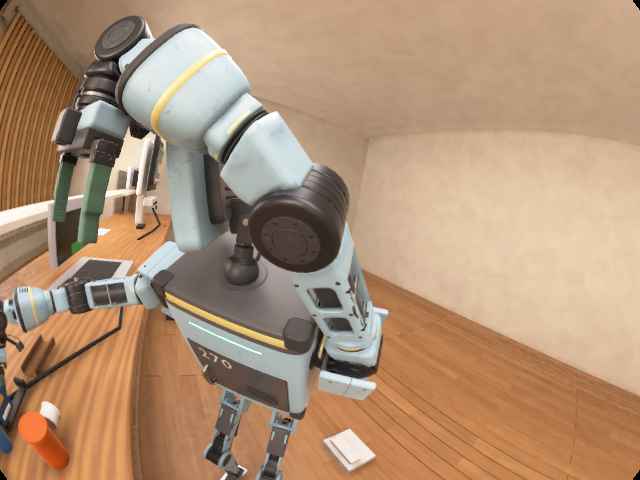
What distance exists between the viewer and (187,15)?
63.46 inches

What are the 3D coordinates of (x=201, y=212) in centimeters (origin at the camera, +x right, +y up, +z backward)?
(-15.4, 3.6, -28.0)

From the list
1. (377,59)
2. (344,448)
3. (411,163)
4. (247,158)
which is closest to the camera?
(247,158)

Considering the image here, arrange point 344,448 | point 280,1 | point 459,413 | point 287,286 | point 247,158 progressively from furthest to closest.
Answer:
point 280,1
point 459,413
point 344,448
point 287,286
point 247,158

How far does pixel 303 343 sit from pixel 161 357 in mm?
1983

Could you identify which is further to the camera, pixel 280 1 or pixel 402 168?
pixel 402 168

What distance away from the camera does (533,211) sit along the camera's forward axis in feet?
8.943

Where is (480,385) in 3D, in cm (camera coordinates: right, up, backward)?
(169.2, -153.4, -176.8)

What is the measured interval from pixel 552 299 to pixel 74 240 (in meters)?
5.355

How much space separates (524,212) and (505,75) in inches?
86.63

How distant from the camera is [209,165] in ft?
0.987

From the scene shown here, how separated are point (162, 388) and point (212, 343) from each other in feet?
4.901

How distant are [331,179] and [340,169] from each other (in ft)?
19.540

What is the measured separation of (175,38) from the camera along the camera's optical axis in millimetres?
128

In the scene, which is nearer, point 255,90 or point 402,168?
point 255,90

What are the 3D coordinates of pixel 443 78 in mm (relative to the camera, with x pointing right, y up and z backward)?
(1697, 2219, -2425)

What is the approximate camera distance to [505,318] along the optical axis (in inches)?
117.81

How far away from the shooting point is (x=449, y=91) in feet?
8.830

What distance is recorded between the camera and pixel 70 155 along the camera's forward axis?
0.543 feet

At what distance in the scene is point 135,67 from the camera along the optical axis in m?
0.120

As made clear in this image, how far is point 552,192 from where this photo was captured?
241.7cm

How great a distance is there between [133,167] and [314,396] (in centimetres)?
447.2
